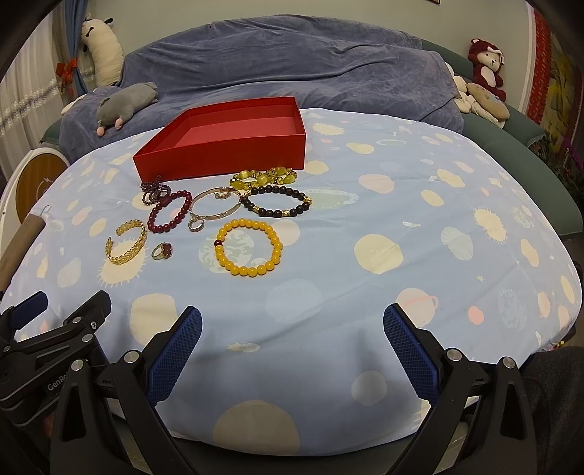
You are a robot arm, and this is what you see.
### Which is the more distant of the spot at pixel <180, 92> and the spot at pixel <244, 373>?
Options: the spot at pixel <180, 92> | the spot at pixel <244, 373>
the spot at pixel <180, 92>

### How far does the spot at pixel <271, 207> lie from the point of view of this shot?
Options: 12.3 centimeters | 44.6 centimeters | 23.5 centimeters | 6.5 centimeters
23.5 centimeters

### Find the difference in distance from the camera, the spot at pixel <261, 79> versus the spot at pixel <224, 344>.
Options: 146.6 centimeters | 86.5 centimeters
86.5 centimeters

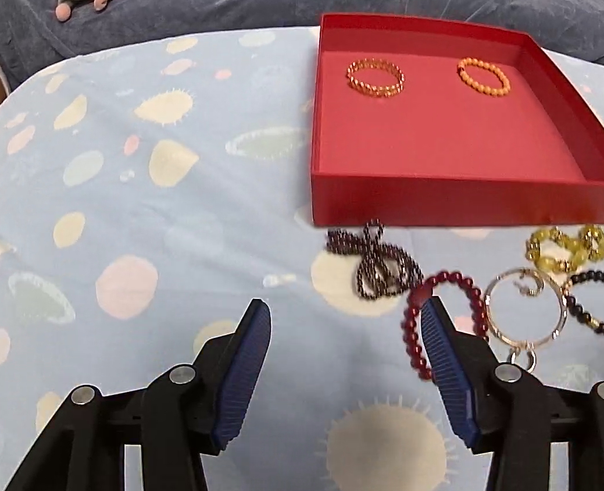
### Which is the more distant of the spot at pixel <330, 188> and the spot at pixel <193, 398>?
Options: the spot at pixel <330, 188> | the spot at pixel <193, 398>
the spot at pixel <330, 188>

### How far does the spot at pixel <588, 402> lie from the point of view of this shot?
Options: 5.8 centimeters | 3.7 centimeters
5.8 centimeters

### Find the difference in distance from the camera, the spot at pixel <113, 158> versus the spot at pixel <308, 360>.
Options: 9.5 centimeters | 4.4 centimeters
9.5 centimeters

